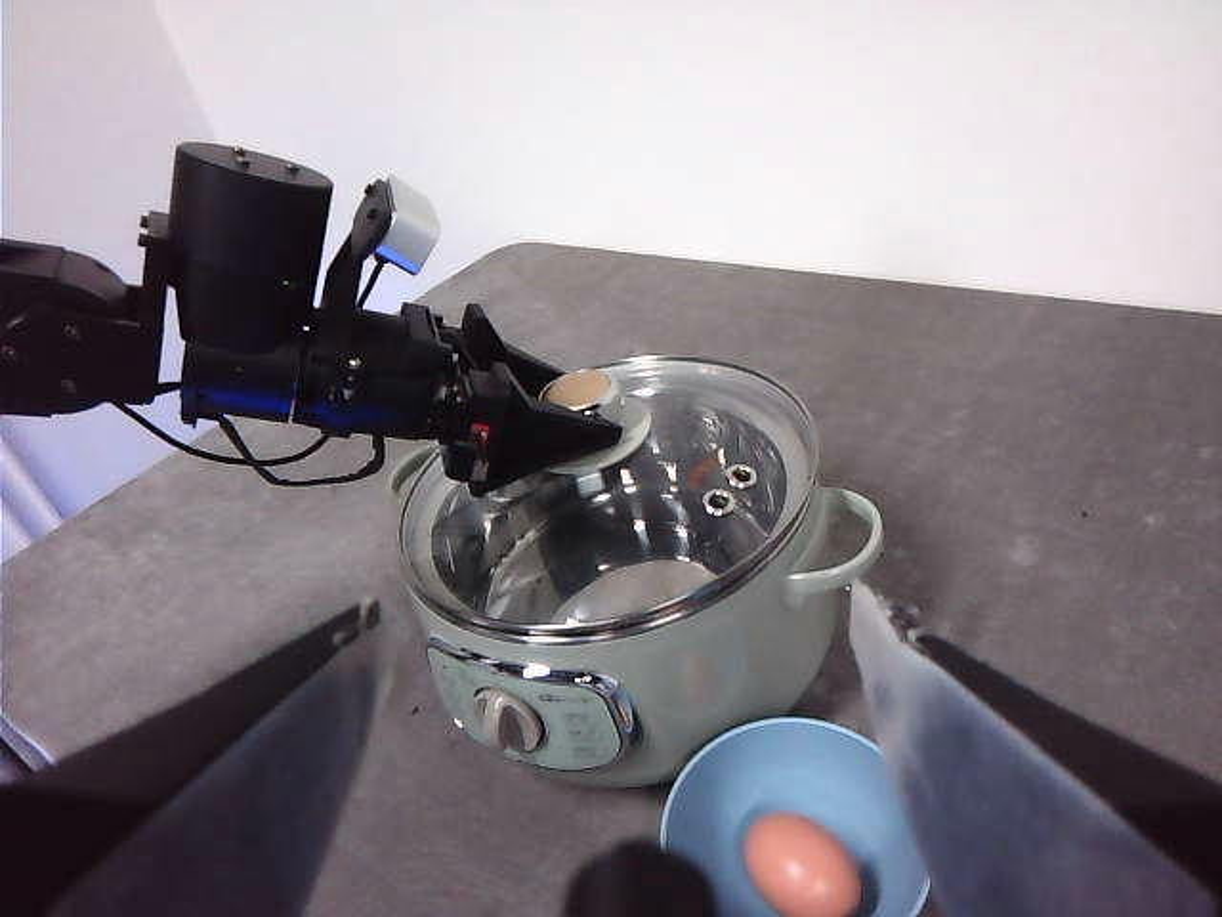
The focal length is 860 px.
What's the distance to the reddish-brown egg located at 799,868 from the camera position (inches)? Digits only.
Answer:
15.3
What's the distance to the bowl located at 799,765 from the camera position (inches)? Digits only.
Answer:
16.9
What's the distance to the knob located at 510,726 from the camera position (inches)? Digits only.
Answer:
16.6
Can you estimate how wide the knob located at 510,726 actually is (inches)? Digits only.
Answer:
1.2
